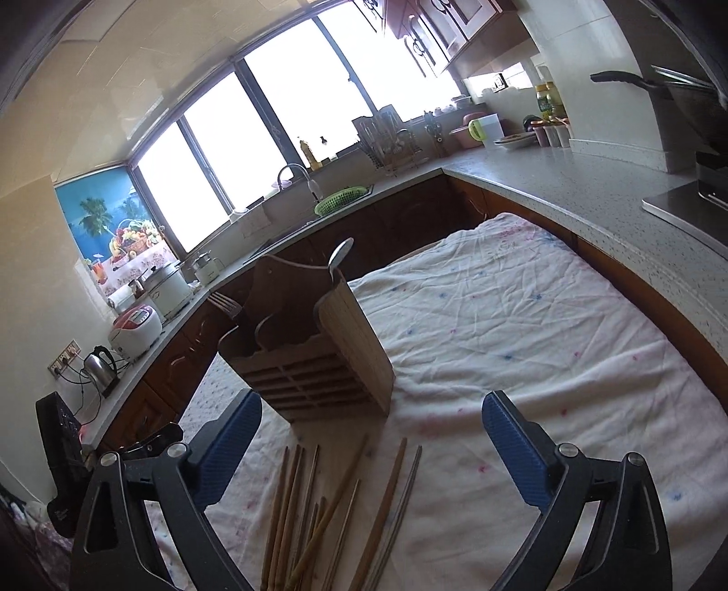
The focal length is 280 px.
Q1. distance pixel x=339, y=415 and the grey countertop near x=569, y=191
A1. ~0.498m.

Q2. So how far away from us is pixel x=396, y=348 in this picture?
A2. ~0.352m.

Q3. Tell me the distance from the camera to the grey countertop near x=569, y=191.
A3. ~0.358m.

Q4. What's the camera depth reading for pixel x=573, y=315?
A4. ~0.245m.

